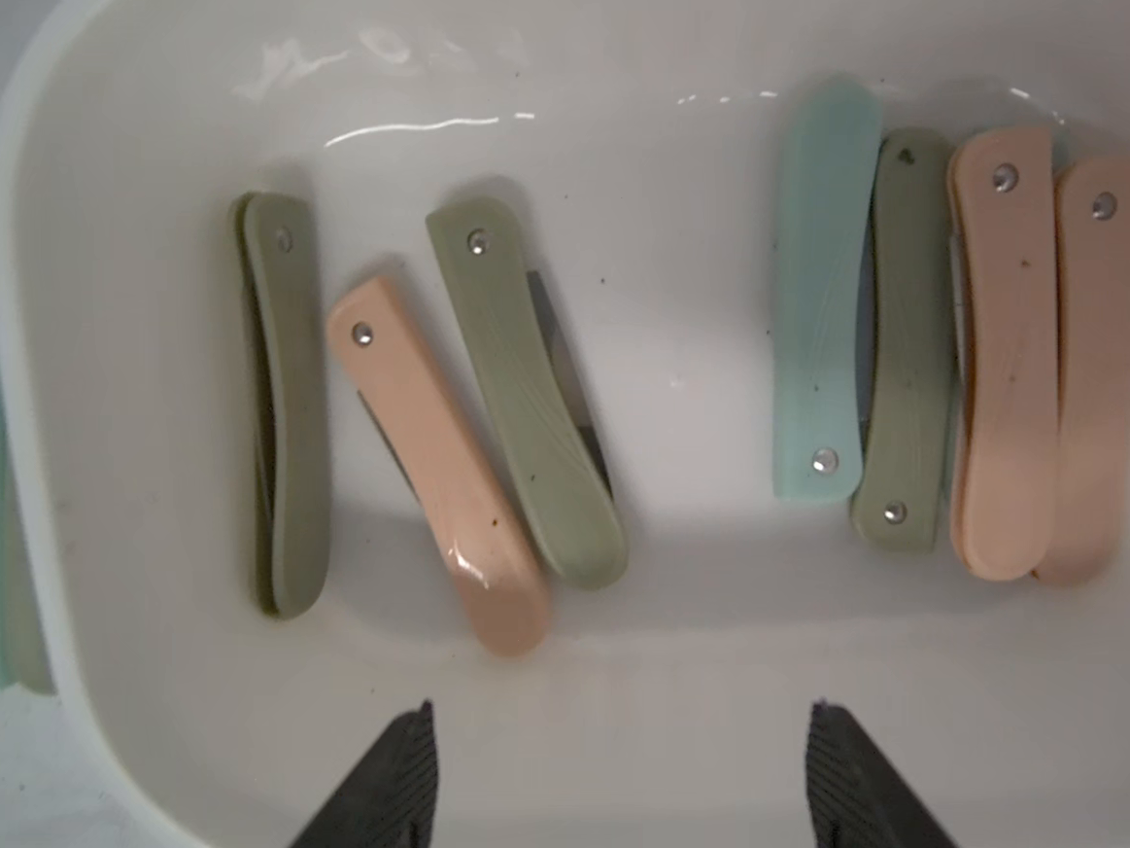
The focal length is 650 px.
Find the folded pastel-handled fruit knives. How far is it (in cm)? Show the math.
Position in the image: (436, 460)
Edge pixels: (353, 289), (534, 647)
Size in pixels = sqrt((534 - 353)^2 + (647 - 289)^2) = 401 px
Physical size ≈ 9.9 cm
Distance from the camera = focal length * physical size / size in pixels = 650 * 9.9 / 401 = 16.0 cm
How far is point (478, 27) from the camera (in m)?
0.137
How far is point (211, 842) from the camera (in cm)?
12.2
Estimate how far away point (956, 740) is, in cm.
14.8
